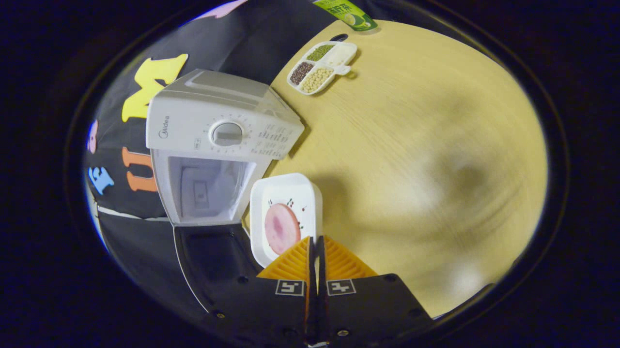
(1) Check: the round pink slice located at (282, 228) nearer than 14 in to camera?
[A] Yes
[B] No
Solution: [A] Yes
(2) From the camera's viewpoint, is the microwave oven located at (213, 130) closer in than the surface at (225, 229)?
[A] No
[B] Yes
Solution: [B] Yes
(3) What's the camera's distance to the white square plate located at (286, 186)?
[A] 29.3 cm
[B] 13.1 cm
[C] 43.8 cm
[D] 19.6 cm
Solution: [D] 19.6 cm
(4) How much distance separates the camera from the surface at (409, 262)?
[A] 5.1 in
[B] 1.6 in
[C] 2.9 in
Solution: [A] 5.1 in
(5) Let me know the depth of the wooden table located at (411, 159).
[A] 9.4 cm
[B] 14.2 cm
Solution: [B] 14.2 cm
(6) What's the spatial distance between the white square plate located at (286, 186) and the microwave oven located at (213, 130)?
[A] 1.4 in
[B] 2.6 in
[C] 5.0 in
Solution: [C] 5.0 in
